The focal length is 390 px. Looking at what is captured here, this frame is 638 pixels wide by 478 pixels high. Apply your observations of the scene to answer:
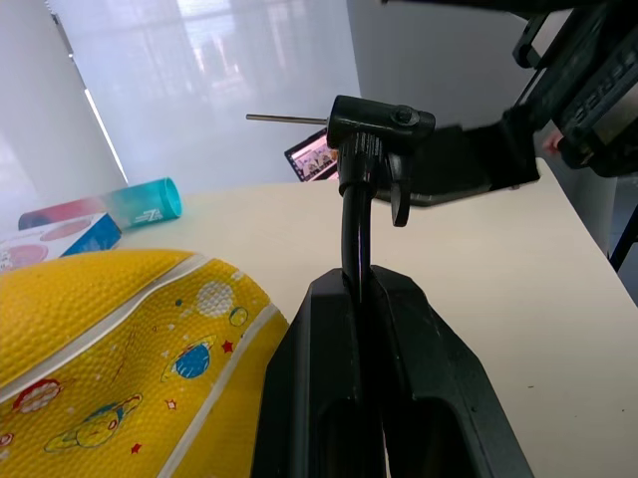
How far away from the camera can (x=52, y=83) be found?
810 mm

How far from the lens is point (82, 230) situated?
49.9 centimetres

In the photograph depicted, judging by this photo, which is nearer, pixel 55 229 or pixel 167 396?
pixel 167 396

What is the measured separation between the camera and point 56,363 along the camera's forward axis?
108mm

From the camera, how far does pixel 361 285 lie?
3.66 inches

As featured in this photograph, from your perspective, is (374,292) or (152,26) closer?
(374,292)

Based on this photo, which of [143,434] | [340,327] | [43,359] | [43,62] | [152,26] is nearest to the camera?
[340,327]

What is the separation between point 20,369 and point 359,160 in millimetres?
106

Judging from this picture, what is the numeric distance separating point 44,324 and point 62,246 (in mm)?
425

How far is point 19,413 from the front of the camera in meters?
0.102

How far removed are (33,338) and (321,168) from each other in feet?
2.879

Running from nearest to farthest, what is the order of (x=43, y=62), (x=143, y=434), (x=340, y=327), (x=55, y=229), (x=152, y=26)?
(x=340, y=327) < (x=143, y=434) < (x=55, y=229) < (x=43, y=62) < (x=152, y=26)

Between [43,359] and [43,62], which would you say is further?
[43,62]

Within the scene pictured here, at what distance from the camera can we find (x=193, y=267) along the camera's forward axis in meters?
0.153

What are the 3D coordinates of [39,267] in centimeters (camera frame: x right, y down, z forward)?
(-9.4, 1.0, 13.2)

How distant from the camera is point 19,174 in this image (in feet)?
2.392

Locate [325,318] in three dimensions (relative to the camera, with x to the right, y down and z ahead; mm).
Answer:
(1, 14, 71)

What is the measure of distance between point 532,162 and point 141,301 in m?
0.152

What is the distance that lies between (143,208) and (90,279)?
0.519 m

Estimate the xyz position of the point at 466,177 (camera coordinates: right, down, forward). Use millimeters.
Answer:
(56, -22, 147)

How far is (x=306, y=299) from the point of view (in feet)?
0.261

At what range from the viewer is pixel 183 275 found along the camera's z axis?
148mm
